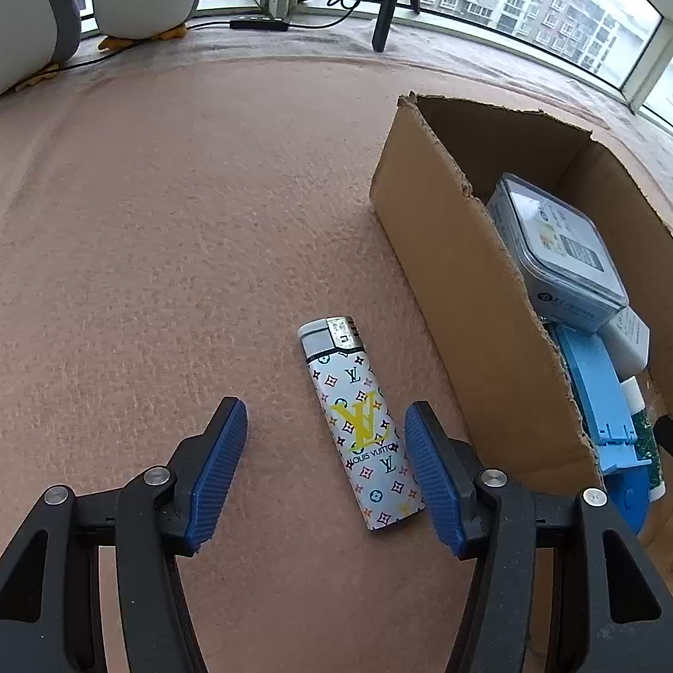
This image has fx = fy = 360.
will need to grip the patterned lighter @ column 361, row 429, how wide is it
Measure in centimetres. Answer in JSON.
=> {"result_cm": 2.3}
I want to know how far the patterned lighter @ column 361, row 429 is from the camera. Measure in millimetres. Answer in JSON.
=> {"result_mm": 122}
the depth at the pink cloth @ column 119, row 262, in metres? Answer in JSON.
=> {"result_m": 0.150}
